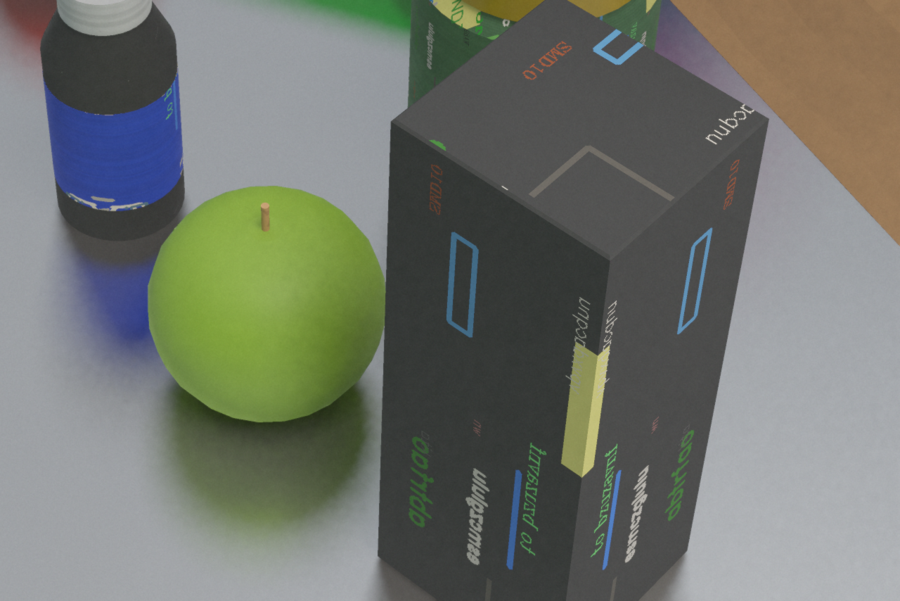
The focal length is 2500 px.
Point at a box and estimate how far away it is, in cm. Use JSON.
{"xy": [557, 312], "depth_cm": 62.4}
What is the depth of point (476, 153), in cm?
61.8
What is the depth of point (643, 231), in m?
0.60
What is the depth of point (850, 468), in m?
0.80
